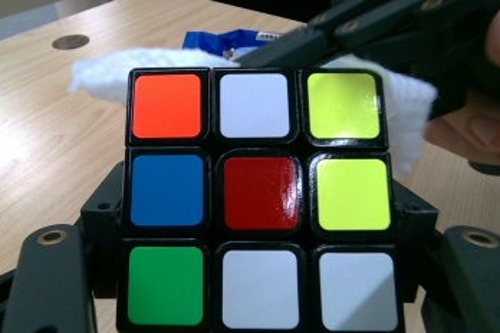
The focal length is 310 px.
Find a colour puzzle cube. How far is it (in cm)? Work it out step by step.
Position in the image: (257, 230)
Endpoints: (123, 201), (392, 204)
Apparent span = sqrt((392 - 123)^2 + (204 - 201)^2) = 269 px
Actual span ≈ 6.0 cm
Distance from the camera = focal length * actual span / apparent span = 310 * 6.0 / 269 = 6.9 cm
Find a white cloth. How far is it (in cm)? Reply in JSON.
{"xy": [403, 86], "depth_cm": 9.6}
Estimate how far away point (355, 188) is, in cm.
6.9
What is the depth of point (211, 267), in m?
0.07
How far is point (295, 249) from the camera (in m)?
0.07
